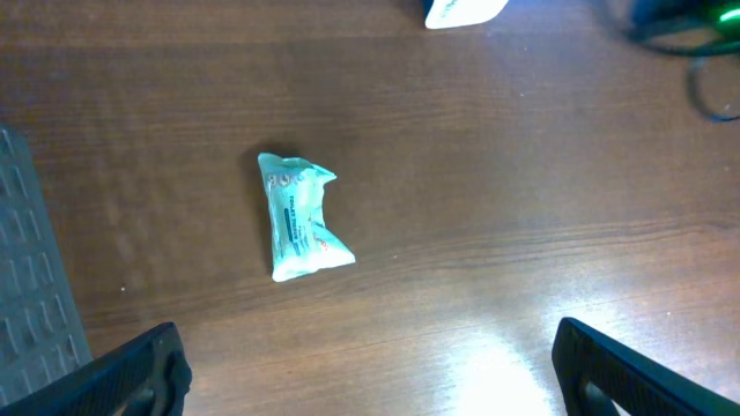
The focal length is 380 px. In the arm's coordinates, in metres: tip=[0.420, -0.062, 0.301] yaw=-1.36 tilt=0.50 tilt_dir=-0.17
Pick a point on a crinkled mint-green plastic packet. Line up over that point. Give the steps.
Crinkled mint-green plastic packet: pixel (309, 250)
Spot straight below the gripper: (314, 245)
Gap right in the picture ≈ -0.004 m
Gap up in the picture ≈ -0.005 m
Picture right, in the arm's axes = (cos(yaw), sin(yaw)) = (cos(-1.36), sin(-1.36)) = (0.209, -0.978)
Picture up, in the arm's axes = (-sin(yaw), cos(yaw)) = (0.978, 0.209)
Move = gap right × picture right + gap up × picture up = -0.004 × (0.209, -0.978) + (-0.005) × (0.978, 0.209) = (-0.006, 0.003) m
Target = tip + move = (0.420, -0.062) + (-0.006, 0.003) = (0.414, -0.059) m
Distance to move = √((-0.006)² + 0.003²) = 0.007 m
Lined up to begin with (within 0.02 m)? 0.007 < 0.02, so yes
